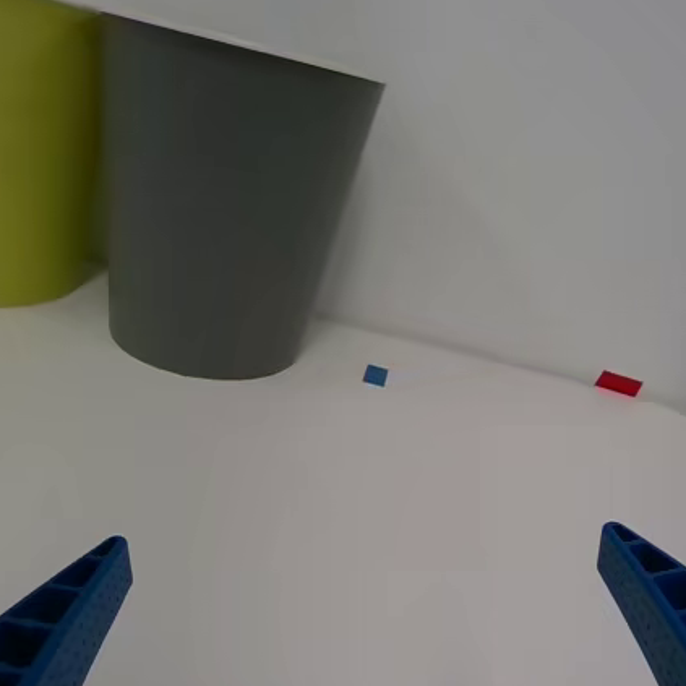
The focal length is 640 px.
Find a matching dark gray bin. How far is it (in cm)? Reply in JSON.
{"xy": [226, 198], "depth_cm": 40.8}
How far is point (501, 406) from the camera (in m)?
0.56
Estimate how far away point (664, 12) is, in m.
0.51
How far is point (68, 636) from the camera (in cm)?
11.4
